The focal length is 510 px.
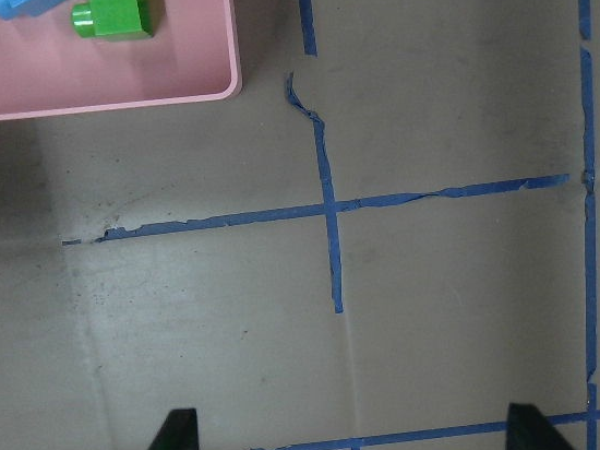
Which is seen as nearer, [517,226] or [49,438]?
[517,226]

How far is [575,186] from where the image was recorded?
458 mm

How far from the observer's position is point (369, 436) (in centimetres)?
50.5

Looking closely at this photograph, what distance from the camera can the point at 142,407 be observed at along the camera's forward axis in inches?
19.82

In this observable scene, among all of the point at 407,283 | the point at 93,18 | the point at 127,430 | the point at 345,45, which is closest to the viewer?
the point at 93,18

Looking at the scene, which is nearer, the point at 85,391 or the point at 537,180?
the point at 537,180

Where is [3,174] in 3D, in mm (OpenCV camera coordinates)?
(-268, -46, 465)

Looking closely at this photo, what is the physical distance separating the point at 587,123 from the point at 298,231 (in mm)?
276

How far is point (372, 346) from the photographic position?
48.8 centimetres

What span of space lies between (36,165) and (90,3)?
0.152m

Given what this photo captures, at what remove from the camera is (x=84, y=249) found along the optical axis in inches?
18.77

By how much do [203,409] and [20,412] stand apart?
7.19 inches

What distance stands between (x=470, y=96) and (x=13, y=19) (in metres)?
0.400

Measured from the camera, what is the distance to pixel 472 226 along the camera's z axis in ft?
1.530

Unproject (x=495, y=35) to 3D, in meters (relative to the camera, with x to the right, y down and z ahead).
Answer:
(0.169, -0.164, 0.437)

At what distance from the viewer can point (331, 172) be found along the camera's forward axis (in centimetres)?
46.0

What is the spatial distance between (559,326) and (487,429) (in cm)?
12.6

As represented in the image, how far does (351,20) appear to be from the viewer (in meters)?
0.437

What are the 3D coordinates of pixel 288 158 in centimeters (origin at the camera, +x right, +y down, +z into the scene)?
(-1.0, -5.9, 45.9)

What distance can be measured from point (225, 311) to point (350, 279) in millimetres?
124

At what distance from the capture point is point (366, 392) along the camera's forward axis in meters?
0.497

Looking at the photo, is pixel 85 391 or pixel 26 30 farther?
pixel 85 391

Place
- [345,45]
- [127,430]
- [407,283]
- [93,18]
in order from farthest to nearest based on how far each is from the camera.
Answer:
[127,430]
[407,283]
[345,45]
[93,18]
